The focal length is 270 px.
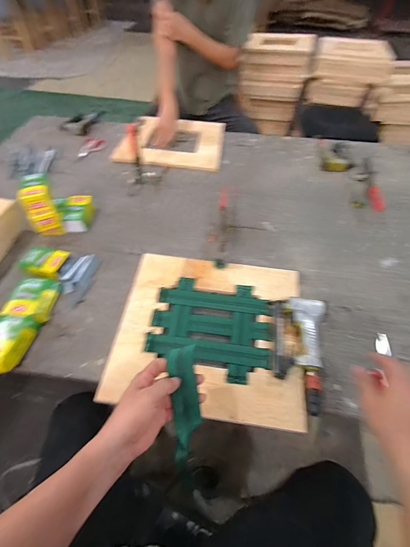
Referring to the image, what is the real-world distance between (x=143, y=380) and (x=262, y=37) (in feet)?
7.385

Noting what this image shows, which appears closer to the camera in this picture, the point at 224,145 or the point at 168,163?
the point at 168,163

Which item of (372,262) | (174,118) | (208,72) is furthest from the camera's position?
(208,72)

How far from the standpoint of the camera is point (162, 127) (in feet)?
3.816

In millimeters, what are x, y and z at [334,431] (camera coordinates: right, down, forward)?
(443, 541, 920)

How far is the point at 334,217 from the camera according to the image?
3.006 ft

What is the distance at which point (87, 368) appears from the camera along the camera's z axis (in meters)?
0.603

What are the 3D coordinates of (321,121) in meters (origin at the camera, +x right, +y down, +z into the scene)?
(0.758, -0.993, 1.749)

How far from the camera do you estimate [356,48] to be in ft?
5.554

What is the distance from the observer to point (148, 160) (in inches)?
42.19

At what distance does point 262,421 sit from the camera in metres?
0.525

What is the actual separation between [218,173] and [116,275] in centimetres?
59.5

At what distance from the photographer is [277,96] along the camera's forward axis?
1760 millimetres

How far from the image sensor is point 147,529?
0.417m

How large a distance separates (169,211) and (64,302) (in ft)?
1.453

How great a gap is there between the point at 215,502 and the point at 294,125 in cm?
206.3

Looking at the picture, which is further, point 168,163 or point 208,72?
point 208,72

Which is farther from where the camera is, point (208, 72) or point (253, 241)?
point (208, 72)

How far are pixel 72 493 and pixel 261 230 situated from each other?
77.0 cm

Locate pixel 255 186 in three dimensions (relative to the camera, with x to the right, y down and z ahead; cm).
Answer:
(19.9, -34.1, 105.6)

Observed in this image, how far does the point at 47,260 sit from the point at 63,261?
4.0 centimetres

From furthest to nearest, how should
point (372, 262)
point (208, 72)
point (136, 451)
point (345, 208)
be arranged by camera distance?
1. point (208, 72)
2. point (345, 208)
3. point (372, 262)
4. point (136, 451)

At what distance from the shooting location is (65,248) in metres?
0.832
